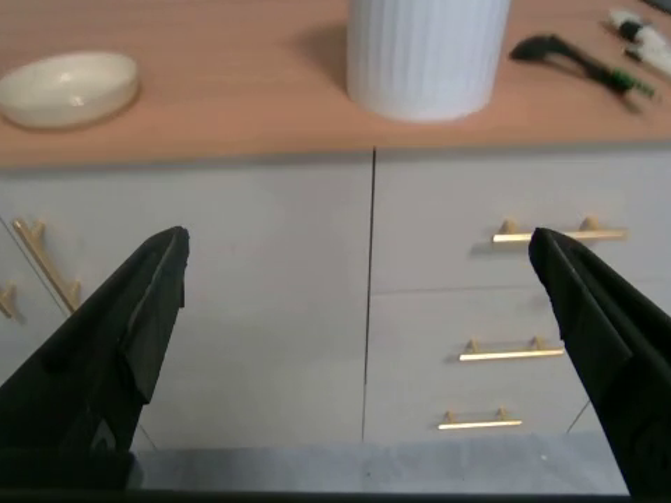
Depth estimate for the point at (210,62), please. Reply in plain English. Its depth is about 45.3 cm.
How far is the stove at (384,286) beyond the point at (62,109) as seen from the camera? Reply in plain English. I don't see a stove.
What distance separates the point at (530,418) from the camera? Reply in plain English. I'd estimate 75.0 cm.
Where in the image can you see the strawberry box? I don't see the strawberry box anywhere in the frame.
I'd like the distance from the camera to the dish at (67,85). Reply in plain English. Around 41.5 cm.
